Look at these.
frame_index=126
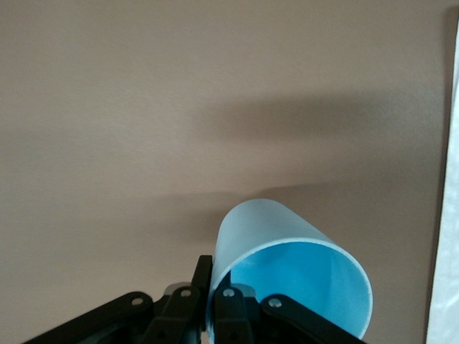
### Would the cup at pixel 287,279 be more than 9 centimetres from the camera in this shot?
yep

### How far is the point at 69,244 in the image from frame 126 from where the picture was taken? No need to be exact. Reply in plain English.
The camera is 24 centimetres from the point at 69,244 in the image from frame 126.

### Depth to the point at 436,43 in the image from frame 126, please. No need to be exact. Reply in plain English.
It's 20 centimetres away.

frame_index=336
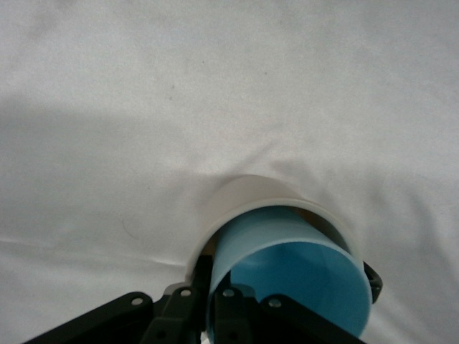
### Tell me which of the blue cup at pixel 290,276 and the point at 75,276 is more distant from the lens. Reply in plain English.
The point at 75,276 is the more distant one.

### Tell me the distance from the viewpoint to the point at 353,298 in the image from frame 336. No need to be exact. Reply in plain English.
Roughly 15 centimetres from the viewpoint.

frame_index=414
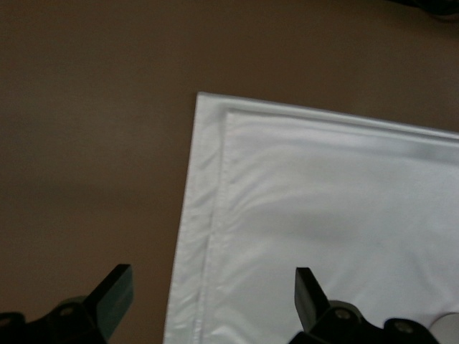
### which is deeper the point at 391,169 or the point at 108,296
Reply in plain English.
the point at 391,169

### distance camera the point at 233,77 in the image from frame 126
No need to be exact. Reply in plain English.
The point at 233,77 in the image from frame 126 sits about 21 centimetres away.

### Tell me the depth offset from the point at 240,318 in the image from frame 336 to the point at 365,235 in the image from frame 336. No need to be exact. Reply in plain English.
by 14 centimetres

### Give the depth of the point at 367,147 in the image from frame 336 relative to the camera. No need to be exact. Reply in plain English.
22 centimetres, roughly.

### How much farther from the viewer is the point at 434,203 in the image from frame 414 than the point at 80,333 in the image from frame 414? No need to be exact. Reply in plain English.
Depth difference is 31 centimetres.

